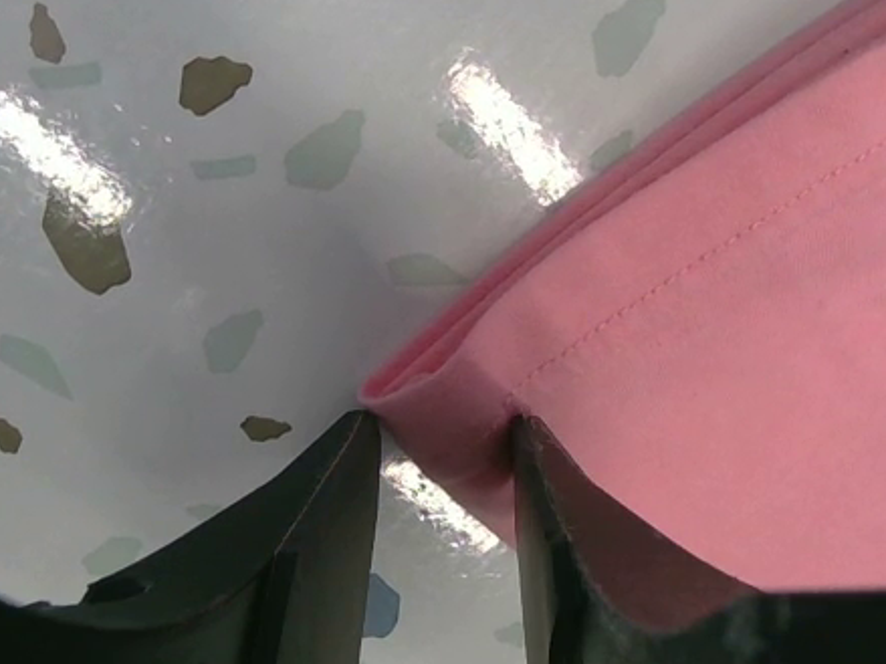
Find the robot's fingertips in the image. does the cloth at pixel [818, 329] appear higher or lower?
Higher
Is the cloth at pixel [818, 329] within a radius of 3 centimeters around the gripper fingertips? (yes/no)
No
